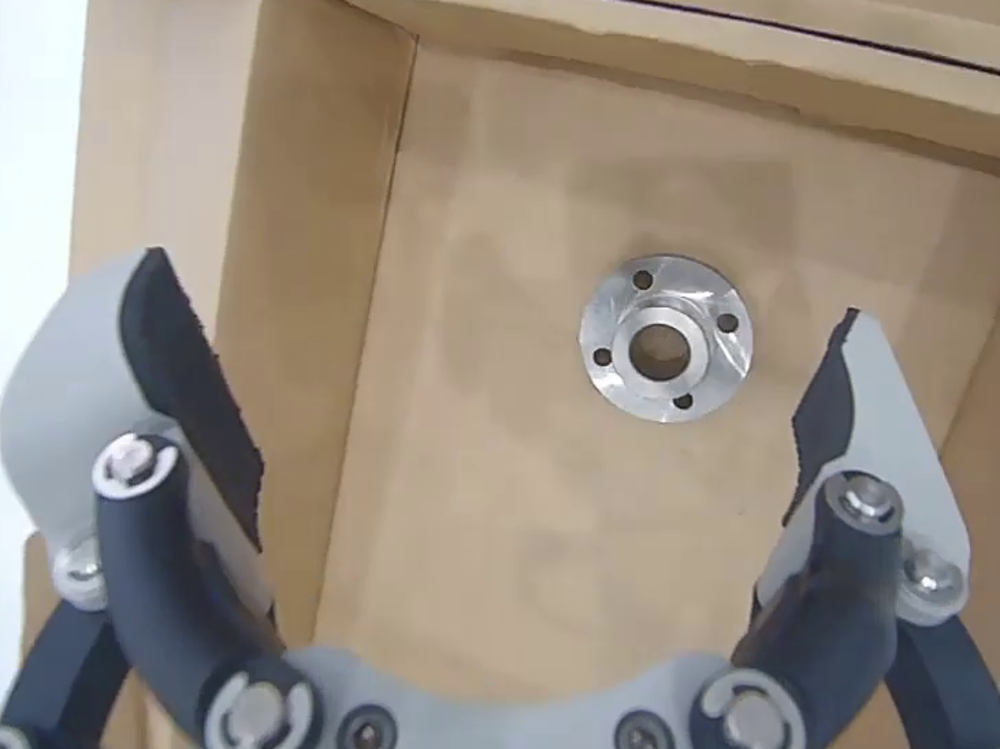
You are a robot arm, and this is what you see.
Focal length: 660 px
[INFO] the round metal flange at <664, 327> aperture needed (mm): 55
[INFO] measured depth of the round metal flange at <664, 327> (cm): 21.2
